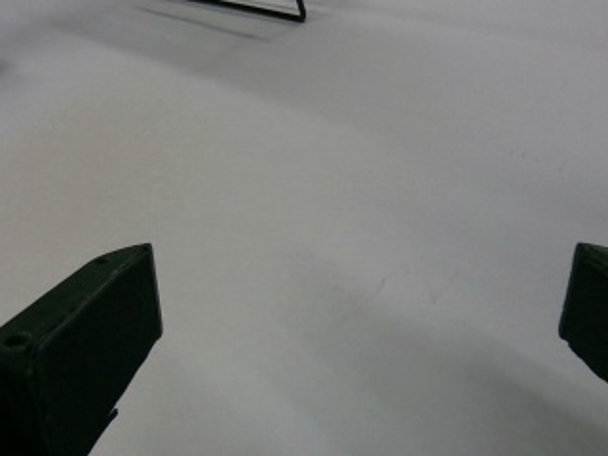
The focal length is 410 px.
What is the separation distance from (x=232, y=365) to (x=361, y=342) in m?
0.04

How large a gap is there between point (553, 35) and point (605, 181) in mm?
101

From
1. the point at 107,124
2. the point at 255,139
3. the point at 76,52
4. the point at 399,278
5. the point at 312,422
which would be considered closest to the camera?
the point at 312,422

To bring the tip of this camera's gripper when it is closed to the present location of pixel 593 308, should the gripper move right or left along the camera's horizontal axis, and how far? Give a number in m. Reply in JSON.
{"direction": "right", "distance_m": 0.043}

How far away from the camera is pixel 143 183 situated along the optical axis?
216mm

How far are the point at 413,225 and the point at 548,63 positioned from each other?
0.11 meters

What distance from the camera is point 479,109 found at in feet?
0.61

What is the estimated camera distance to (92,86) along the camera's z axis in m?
0.30

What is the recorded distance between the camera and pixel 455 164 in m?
0.17

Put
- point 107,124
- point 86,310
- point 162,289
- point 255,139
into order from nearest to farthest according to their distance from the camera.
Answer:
point 86,310 < point 162,289 < point 255,139 < point 107,124

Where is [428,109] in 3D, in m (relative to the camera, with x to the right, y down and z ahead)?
(0.059, -0.057, 0.195)

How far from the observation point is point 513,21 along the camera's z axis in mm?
219

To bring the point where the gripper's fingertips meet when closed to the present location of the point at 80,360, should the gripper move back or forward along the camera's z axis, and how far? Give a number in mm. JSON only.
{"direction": "back", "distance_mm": 46}

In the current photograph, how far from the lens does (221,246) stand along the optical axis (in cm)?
17.6

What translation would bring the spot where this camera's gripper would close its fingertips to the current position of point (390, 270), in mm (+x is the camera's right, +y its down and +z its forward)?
(18, 9, 36)

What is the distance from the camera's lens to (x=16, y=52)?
0.38 metres

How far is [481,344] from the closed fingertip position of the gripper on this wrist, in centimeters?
5.2

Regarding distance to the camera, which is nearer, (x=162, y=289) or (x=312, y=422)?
(x=312, y=422)

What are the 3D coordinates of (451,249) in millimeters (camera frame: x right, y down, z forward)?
(53, 8, 147)

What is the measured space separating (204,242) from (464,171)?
113 millimetres

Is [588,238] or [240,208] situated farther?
[240,208]

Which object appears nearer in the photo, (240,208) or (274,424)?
(274,424)

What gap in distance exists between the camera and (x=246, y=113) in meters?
0.23

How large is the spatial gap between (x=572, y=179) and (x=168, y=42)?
0.28 meters

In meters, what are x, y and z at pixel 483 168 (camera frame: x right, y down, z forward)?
(0.073, -0.024, 0.165)

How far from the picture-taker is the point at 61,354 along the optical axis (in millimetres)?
62

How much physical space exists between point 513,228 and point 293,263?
0.269 ft
